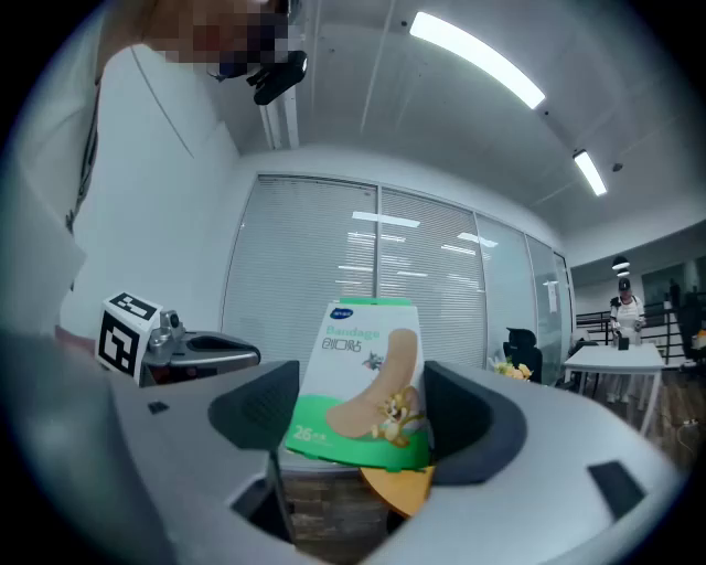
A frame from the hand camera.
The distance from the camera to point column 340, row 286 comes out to 46.3 inches.
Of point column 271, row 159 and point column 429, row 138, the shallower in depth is point column 271, row 159.
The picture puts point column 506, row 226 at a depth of 64.0 inches.
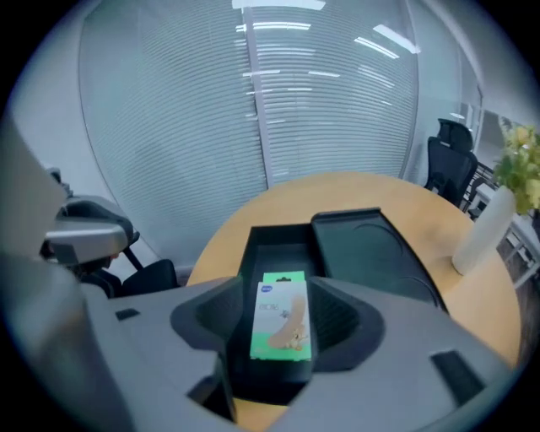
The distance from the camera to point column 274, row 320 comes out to 5.4 inches.
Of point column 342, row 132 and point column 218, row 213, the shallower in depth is point column 342, row 132.
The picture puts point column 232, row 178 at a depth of 25.9 inches.
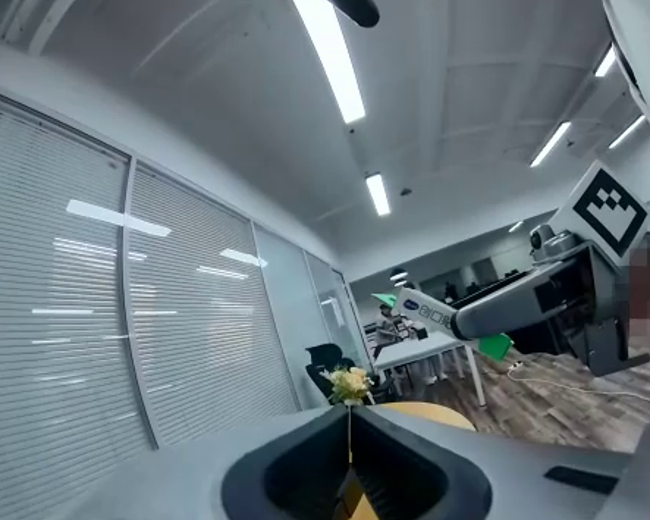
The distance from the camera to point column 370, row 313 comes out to 202.5 inches.
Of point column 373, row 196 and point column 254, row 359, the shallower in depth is point column 254, row 359.
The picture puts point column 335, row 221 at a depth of 190.9 inches.
